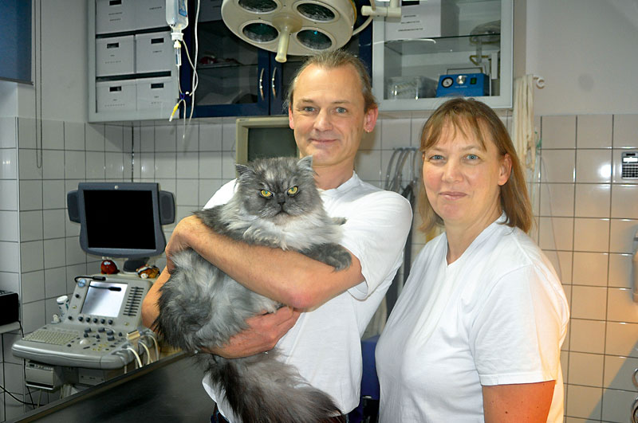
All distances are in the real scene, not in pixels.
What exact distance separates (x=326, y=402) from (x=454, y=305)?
1.22 feet

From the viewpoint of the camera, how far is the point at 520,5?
2791 mm

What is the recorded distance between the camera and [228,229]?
1.30m

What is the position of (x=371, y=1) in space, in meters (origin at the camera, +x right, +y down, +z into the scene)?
(0.17, -0.68, 1.67)

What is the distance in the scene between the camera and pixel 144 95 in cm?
335

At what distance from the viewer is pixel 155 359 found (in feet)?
8.96

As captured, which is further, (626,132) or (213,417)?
(626,132)

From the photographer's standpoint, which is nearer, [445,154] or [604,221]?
[445,154]

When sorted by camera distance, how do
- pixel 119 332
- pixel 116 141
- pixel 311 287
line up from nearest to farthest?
pixel 311 287 → pixel 119 332 → pixel 116 141

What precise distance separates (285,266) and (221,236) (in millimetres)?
223

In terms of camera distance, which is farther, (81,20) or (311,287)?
(81,20)

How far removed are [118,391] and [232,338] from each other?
692mm

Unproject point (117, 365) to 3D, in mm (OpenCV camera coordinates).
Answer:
(-952, 727, 2455)

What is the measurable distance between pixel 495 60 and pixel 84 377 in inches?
104

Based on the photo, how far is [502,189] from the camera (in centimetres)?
132

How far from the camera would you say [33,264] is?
3.19 metres

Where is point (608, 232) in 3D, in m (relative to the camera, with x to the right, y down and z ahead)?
(1.58, 0.11, 2.84)

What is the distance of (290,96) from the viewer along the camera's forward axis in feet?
5.31

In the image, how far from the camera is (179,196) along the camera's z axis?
379cm

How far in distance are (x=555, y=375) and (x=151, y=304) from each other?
41.6 inches

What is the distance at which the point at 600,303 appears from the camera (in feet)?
9.35

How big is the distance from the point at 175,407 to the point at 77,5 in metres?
2.93

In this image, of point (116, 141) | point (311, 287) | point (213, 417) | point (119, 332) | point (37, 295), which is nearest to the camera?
point (311, 287)
